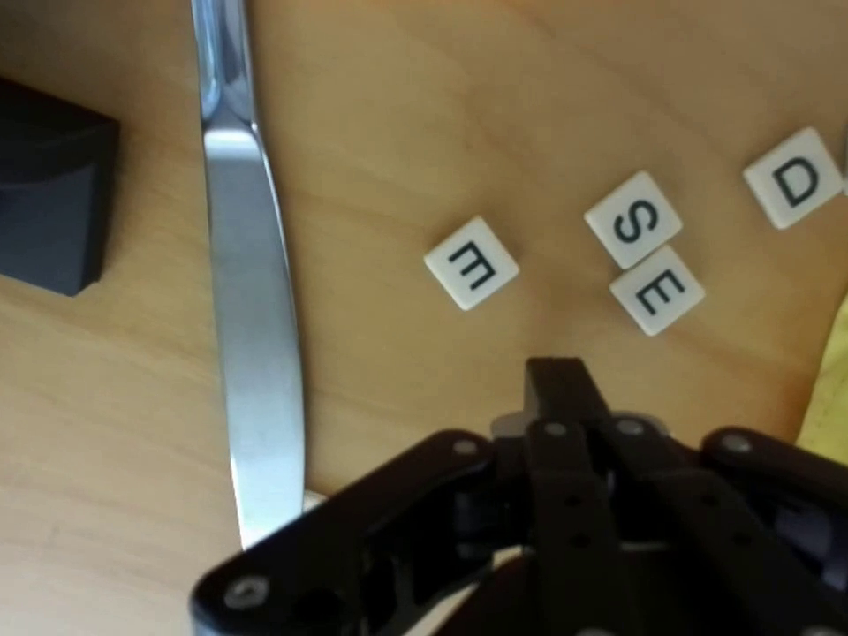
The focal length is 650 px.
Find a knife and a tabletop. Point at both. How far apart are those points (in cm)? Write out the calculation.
Knife: at (254, 328), depth ≈ 17.2 cm
Tabletop: at (367, 159), depth ≈ 16.1 cm
Difference in the image plane ≈ 5.2 cm
Depth difference = 17.2 - 16.1 = 1.1 cm
Distance = sqrt(difference in the image plane^2 + depth difference^2) = sqrt(5.2^2 + 1.1^2) = 5.3 cm
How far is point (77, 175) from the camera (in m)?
0.148
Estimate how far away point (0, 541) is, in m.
0.197
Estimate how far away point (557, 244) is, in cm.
16.8
